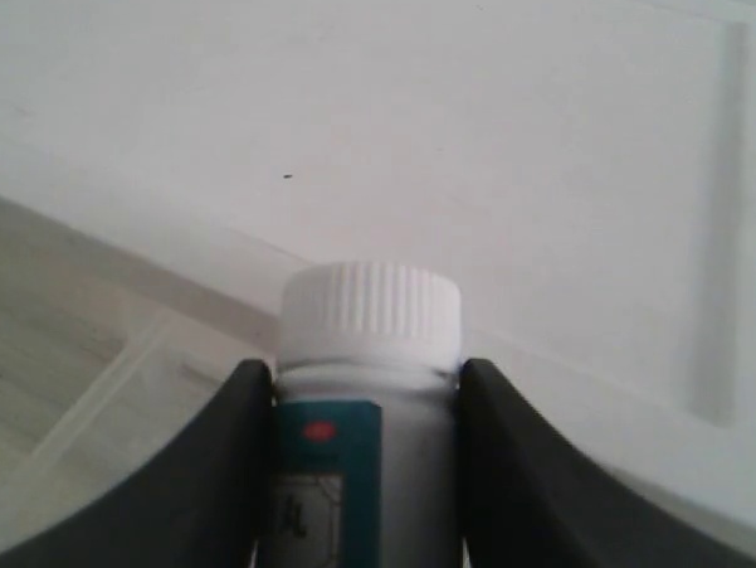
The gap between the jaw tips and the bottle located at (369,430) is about 25 mm.
